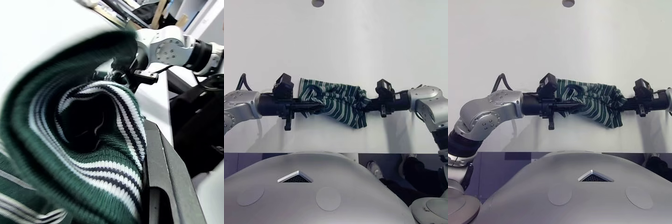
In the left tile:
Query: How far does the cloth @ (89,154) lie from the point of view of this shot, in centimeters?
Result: 6.1 centimeters
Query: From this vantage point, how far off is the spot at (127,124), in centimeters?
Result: 6.3 centimeters
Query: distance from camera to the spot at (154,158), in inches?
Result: 2.3 inches
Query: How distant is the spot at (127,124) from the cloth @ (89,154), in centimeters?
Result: 2.1 centimeters
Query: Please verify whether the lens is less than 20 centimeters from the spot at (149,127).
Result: yes
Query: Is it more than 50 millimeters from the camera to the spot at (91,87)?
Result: yes
